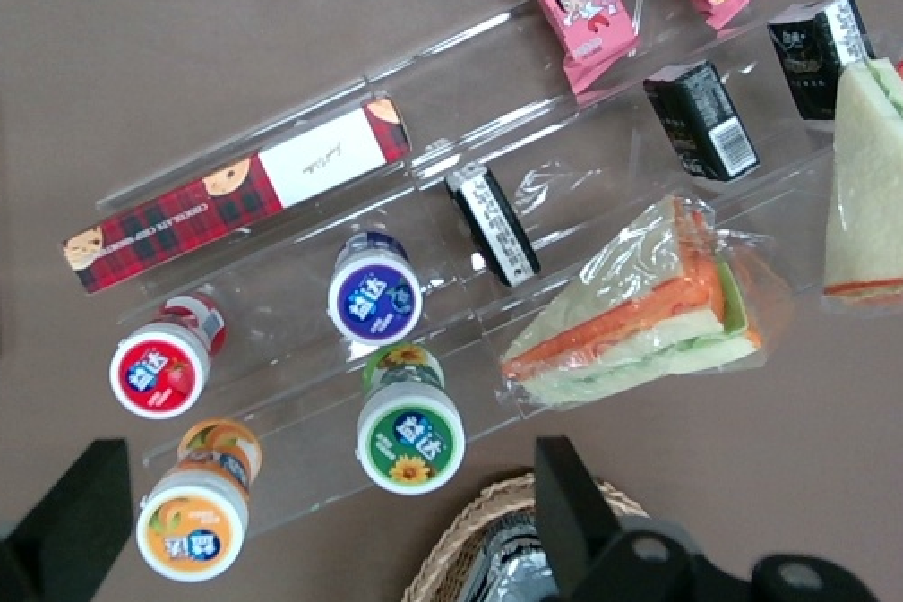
The approach depth from the fingertips to the sandwich at column 654, row 309 is about 18.0 cm.
Compared with the jaws, the sandwich at column 654, row 309 is off to the right.
